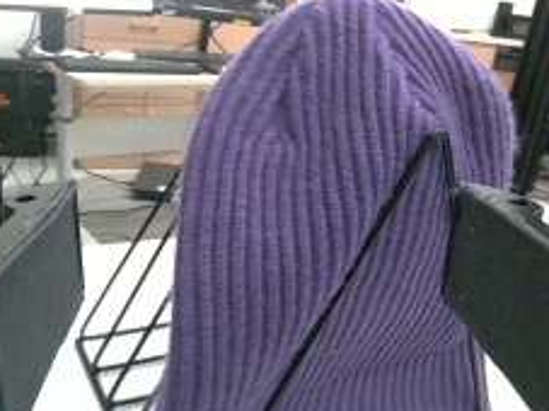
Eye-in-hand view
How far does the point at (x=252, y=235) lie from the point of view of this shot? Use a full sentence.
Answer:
In this image, the depth of the point at (x=252, y=235) is roughly 0.18 m.
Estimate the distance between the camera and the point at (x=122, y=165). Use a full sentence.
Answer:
The distance between the lens and the point at (x=122, y=165) is 2.74 m.
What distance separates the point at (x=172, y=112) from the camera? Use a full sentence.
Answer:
The range from the camera to the point at (x=172, y=112) is 2.05 m.
